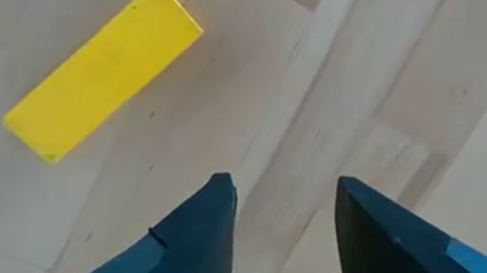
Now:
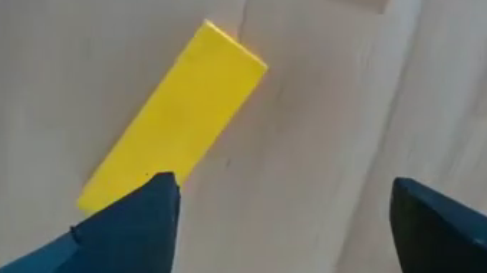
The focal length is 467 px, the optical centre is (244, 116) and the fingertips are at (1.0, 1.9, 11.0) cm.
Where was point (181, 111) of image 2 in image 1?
[117, 55]
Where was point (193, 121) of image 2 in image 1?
[125, 66]
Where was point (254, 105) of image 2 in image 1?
[185, 66]
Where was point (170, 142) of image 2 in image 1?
[100, 82]
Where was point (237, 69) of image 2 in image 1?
[175, 29]
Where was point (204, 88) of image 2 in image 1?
[142, 39]
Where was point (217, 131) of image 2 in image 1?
[145, 80]
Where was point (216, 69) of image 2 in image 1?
[156, 25]
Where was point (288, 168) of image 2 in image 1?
[203, 130]
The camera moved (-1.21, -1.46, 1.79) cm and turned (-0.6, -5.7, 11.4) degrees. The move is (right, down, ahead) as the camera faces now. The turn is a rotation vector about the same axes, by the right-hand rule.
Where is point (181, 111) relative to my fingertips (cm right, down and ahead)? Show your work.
Match in image 1: (117, 55)
Lens distortion: small
Without the rotation = (117, 55) rotated by (0.6, 5.7, -11.4) degrees = (156, 73)
Shift in y = 73 - 111 = -38 px
Pixels from centre = 73 - 116 = -43 px
Depth = (focal length * move down - pixels from centre * move ahead) / shift = (467 * (-1.46) - (-43) * 1.79) / (-38) = (-681.82 - (-76.97)) / (-38) = -604.85 / (-38) = 15.9 cm
Right of the camera = (x - centre x) * depth / focal length = (181 - 244) * 15.9 / 467 = -2.1 cm
Down from the camera = (y - centre y) * depth / focal length = (111 - 116) * 15.9 / 467 = -0.2 cm
From the fingertips = (right, down, depth) - fingertips = (-2.1, -0.2, 15.9) - (1.0, 1.9, 11.0) = (-3.1, -2.1, 4.9) cm
If I closed now, would that point be between the fingertips? no
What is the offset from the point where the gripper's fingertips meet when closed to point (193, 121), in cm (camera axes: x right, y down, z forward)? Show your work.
Match in image 1: (125, 66)
Lens distortion: small
Without the rotation = (125, 66) rotated by (0.6, 5.7, -11.4) degrees = (165, 82)
Shift in y = 82 - 121 = -39 px
Pixels from centre = 82 - 116 = -34 px
Depth = (focal length * move down - pixels from centre * move ahead) / shift = (467 * (-1.46) - (-34) * 1.79) / (-39) = (-681.82 - (-60.86)) / (-39) = -620.96 / (-39) = 15.9 cm
Right of the camera = (x - centre x) * depth / focal length = (193 - 244) * 15.9 / 467 = -1.7 cm
Down from the camera = (y - centre y) * depth / focal length = (121 - 116) * 15.9 / 467 = 0.2 cm
From the fingertips = (right, down, depth) - fingertips = (-1.7, 0.2, 15.9) - (1.0, 1.9, 11.0) = (-2.7, -1.7, 4.9) cm
If I closed now, would that point be between the fingertips? no
